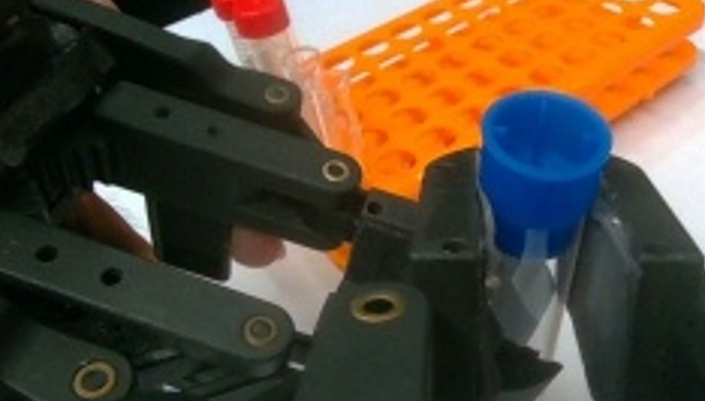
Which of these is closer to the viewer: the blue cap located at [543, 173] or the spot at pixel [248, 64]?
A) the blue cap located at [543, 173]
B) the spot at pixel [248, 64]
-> A
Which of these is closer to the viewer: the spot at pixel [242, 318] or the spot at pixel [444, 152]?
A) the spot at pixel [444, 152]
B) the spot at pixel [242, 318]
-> B
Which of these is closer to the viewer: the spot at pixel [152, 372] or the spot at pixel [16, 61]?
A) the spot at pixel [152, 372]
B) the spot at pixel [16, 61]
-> A
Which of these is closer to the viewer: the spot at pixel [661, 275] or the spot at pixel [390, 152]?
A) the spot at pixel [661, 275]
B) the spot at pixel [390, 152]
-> A
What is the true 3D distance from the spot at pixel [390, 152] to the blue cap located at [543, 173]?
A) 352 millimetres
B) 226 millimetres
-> B
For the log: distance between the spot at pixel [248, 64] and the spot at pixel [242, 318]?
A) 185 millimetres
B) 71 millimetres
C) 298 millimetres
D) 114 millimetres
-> A
